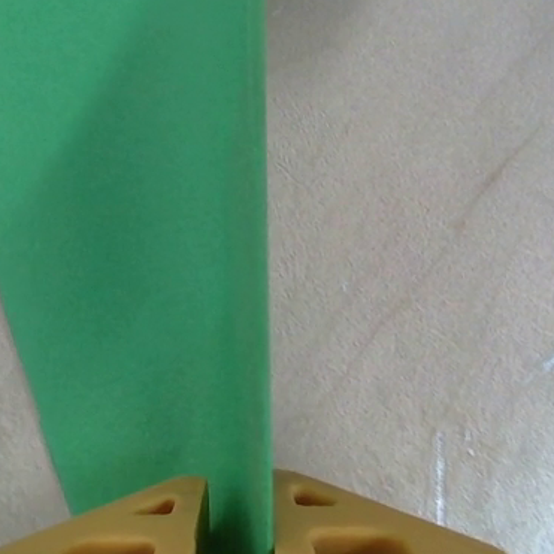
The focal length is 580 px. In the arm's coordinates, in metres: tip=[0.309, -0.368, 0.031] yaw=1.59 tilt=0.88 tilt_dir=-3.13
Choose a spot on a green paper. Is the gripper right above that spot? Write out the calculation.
Green paper: at (103, 85)
Where the gripper would land: (230, 498)
Offset right in the image ~ -0.030 m
Offset up in the image ~ 0.090 m
Image right, in the arm's axes = (cos(yaw), sin(yaw)) = (cos(1.59), sin(1.59)) = (-0.019, 1.000)
Image up, in the arm's axes = (-sin(yaw), cos(yaw)) = (-1.000, -0.019)
Move = offset right * image right + offset up * image up = -0.030 * (-0.019, 1.000) + 0.090 * (-1.000, -0.019) = (-0.089, -0.032) m
Goal = tip + move = (0.309, -0.368) + (-0.089, -0.032) = (0.220, -0.400) m
Distance to move = sqrt((-0.089)**2 + (-0.032)**2) = 0.095 m
Lined up (within 0.02 m)? 0.095 >= 0.02, so no
